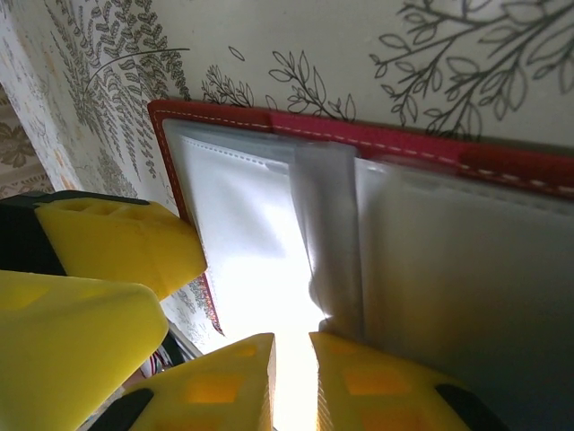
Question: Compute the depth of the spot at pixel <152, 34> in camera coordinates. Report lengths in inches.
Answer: 4.1 in

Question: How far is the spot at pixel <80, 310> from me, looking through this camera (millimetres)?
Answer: 75 mm

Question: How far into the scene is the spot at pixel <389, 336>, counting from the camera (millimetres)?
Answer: 76 mm

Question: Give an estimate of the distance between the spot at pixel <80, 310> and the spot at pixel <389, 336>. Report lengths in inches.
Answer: 2.7 in

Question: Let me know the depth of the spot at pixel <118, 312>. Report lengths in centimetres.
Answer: 8.0 cm

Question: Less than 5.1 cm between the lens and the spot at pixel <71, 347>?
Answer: No

